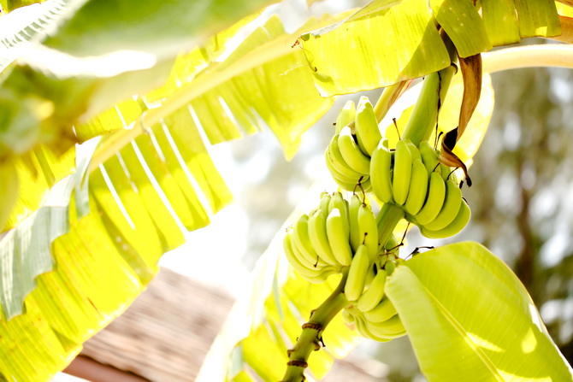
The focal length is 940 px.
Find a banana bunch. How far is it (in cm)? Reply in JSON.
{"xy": [419, 187], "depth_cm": 170.2}
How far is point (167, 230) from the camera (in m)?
2.145
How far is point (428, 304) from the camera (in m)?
1.527
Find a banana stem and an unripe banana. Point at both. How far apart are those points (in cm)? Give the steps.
Banana stem: pixel (428, 105), depth: about 177.0 cm
Unripe banana: pixel (401, 173), depth: about 168.8 cm
Offset in the image plane: about 14.2 cm
Depth offset = 177.0 - 168.8 = 8.2 cm
Total distance = sqrt(offset in the image plane^2 + depth offset^2) = sqrt(14.2^2 + 8.2^2) = 16.4 cm
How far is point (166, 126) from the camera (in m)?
2.221
